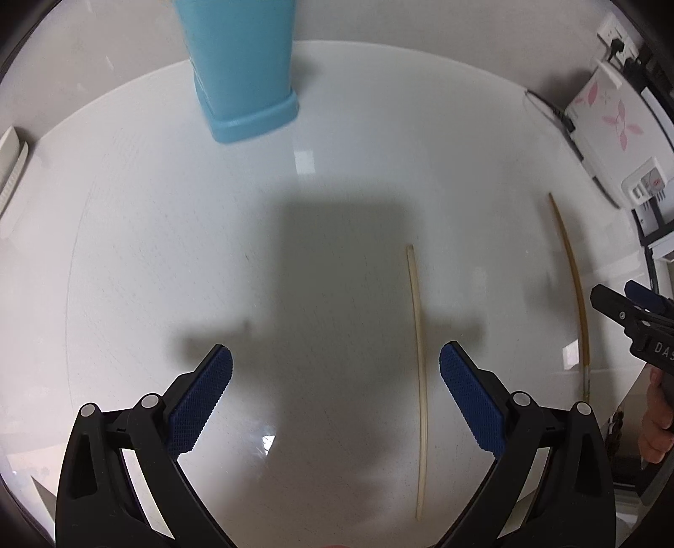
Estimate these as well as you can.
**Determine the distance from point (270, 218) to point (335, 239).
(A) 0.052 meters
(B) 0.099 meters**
A

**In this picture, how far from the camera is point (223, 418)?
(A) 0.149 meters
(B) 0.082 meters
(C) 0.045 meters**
A

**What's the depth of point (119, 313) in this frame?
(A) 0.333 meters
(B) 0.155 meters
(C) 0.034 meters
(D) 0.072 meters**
B

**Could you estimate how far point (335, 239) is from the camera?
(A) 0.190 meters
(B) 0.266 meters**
A

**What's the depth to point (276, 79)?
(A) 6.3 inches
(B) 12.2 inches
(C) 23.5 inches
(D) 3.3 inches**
A

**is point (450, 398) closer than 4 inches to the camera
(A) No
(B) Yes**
A

